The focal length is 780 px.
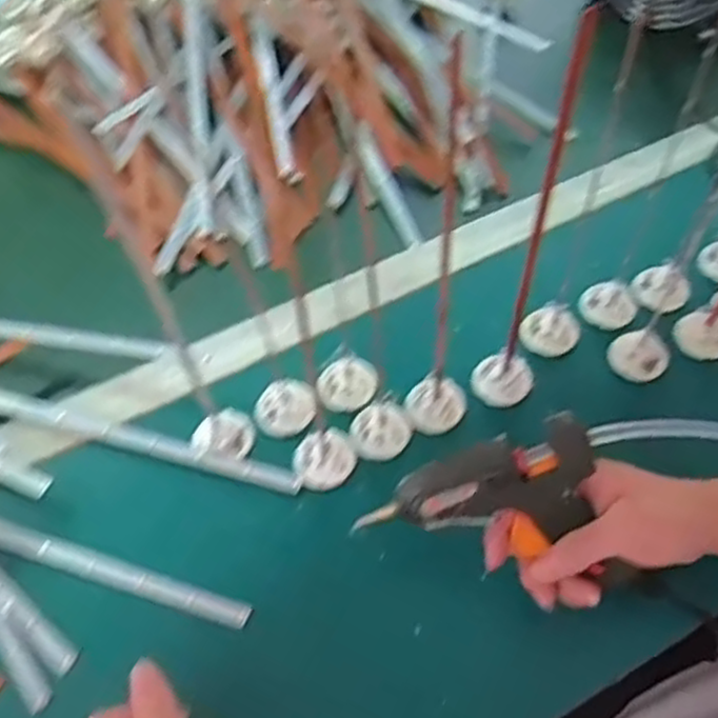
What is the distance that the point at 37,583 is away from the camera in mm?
481

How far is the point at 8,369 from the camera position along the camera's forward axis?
57.7cm

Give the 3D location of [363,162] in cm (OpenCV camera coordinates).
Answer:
(0.5, -16.4, 65.7)

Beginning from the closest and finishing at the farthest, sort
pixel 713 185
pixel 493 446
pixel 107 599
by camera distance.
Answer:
pixel 493 446, pixel 107 599, pixel 713 185

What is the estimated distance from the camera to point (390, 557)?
0.479 metres

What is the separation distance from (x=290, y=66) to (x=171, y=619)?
1.552 ft

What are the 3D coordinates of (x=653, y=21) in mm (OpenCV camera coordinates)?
(313, -358, 819)

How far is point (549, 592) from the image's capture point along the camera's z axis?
0.429 metres

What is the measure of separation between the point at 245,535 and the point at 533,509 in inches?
7.42

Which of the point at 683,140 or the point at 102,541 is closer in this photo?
the point at 102,541

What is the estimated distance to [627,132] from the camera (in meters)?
0.889

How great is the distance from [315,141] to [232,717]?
1.538ft

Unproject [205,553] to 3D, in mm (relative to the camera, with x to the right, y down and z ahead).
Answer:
(-96, 124, 495)

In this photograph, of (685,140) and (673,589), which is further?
(685,140)

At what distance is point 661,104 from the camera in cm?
85.5

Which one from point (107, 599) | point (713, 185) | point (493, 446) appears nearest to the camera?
point (493, 446)

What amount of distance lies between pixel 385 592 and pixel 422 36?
1.640 ft

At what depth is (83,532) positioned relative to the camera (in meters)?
0.505

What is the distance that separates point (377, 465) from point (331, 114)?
1.105ft

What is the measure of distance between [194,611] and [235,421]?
0.420 ft

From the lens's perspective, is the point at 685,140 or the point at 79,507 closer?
the point at 79,507

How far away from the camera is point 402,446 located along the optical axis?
1.697 ft

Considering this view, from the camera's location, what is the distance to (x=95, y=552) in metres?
0.495
